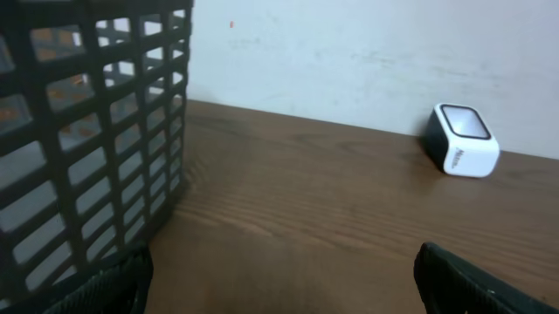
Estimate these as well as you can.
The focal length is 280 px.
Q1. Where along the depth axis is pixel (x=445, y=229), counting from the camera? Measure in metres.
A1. 0.356 m

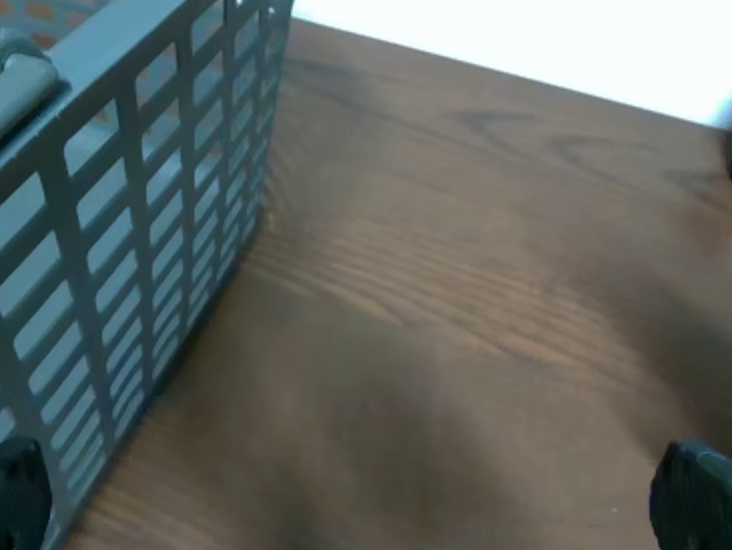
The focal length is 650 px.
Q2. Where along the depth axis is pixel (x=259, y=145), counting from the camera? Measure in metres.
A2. 0.353 m

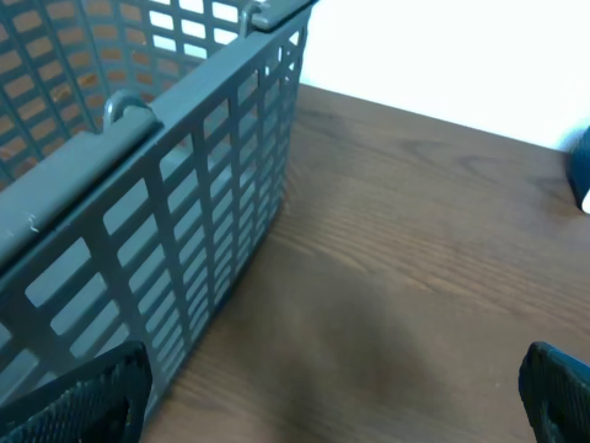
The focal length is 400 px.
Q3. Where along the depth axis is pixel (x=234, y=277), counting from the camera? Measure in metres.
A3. 0.383 m

